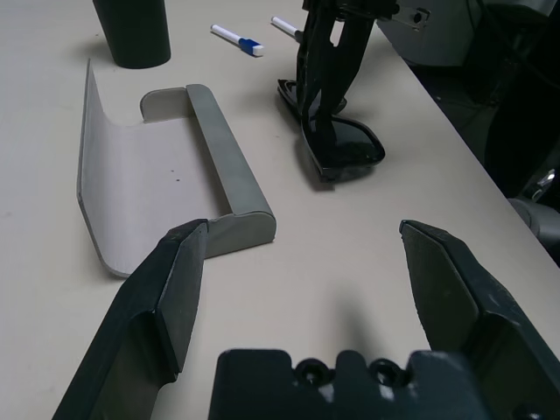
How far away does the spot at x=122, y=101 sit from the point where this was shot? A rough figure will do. Looks like 30 cm.
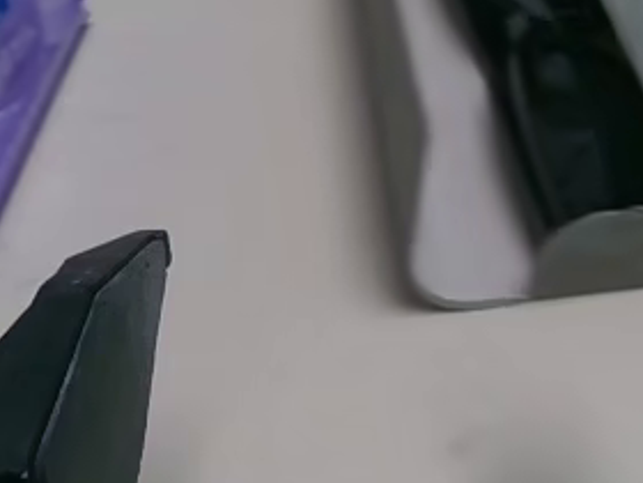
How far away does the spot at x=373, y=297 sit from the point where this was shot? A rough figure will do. Looks like 21 cm.
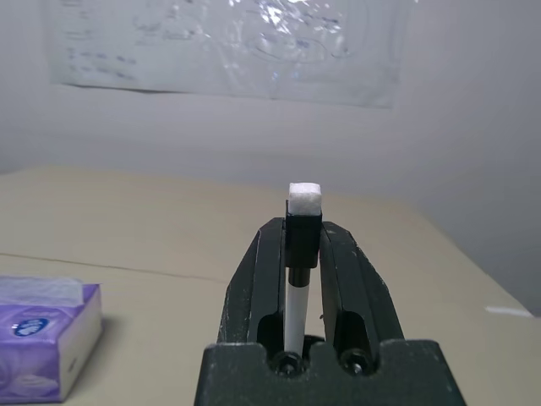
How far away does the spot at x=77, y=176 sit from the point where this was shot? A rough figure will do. Looks like 104 cm.
